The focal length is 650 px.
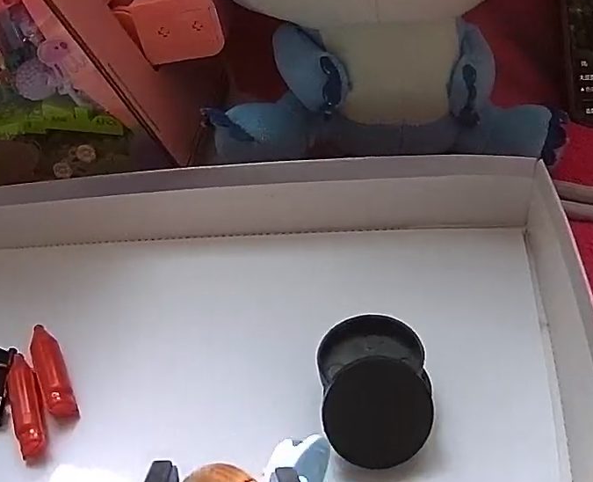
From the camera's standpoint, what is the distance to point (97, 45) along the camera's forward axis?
27.0cm

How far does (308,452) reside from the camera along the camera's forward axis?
7.25 inches

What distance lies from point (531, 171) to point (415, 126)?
57 mm

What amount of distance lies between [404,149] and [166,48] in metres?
0.12

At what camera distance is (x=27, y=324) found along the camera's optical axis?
0.25 meters

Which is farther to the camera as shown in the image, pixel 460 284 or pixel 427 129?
pixel 427 129

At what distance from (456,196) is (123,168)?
6.01 inches

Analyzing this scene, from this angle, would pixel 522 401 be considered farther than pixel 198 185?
No

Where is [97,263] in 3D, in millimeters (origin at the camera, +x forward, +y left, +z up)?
(274, 86, -9)

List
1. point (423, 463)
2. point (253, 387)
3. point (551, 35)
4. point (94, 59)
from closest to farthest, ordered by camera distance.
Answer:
point (423, 463) → point (253, 387) → point (94, 59) → point (551, 35)

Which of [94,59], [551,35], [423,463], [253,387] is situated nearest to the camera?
[423,463]

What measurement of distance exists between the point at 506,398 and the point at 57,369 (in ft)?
0.51

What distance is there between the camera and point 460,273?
0.24 metres

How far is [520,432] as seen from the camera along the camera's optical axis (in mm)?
191

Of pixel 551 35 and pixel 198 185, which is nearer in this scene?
pixel 198 185

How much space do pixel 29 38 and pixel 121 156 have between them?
0.234ft

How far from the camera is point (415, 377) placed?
0.603ft

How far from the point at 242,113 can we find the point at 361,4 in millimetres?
70

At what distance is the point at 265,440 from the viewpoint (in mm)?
200

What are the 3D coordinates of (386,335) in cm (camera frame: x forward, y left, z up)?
(20.8, -2.9, -3.0)

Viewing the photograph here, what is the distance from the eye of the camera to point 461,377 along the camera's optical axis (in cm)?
20.9

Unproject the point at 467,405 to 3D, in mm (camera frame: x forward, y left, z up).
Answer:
(201, -56, -51)

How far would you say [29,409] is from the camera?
205 mm
